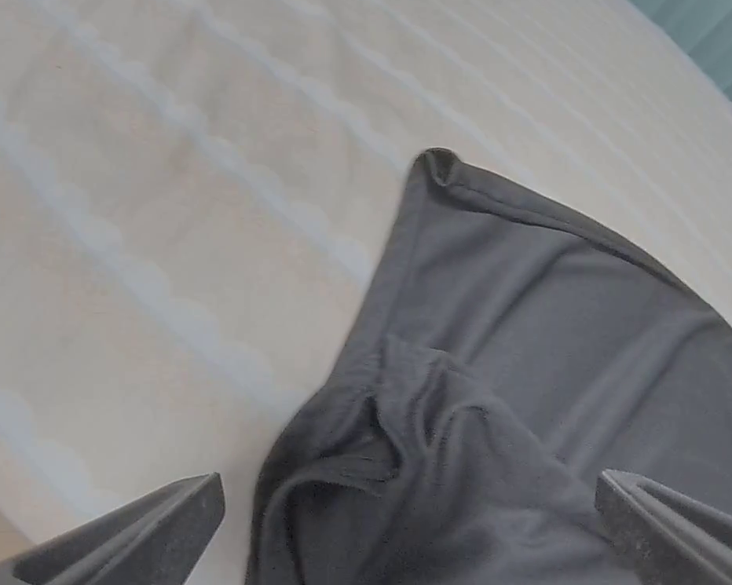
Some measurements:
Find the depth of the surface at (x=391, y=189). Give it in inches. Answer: 9.2 inches.
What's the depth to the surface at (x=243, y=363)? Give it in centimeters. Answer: 16.7 centimeters.
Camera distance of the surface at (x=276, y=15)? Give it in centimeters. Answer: 26.6 centimeters.
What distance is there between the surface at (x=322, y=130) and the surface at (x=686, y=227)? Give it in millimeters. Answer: 392 millimeters.
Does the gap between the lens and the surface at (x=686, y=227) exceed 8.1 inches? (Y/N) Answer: Y.
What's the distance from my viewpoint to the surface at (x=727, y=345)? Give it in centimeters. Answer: 29.4 centimeters.
